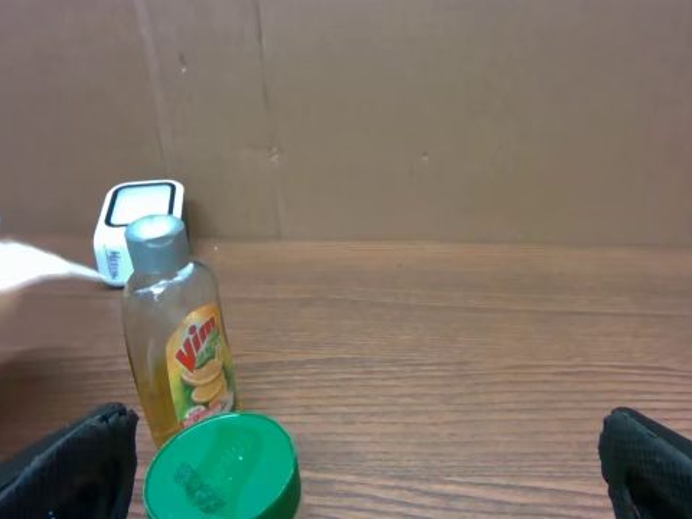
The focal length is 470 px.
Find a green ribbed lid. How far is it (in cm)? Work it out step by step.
Pixel: (224, 470)
Edges: (150, 466), (297, 466)
Size in pixels = 297 − 150 = 147 px
Physical size ≈ 6.6 cm
Depth = focal length × physical size ÷ size in pixels = 470 × 6.6 ÷ 147 = 21.1 cm
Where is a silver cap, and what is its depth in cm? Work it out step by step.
Pixel: (156, 232)
Edges: (151, 215), (163, 273)
Size in pixels = √((163 − 151)² + (273 − 215)²) = 59 px
Physical size ≈ 3.3 cm
Depth = focal length × physical size ÷ size in pixels = 470 × 3.3 ÷ 59 = 26.3 cm
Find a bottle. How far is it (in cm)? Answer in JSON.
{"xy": [172, 309], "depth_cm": 26.2}
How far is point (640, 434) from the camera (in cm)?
8.1
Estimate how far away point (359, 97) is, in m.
0.56
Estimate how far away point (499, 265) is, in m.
0.56
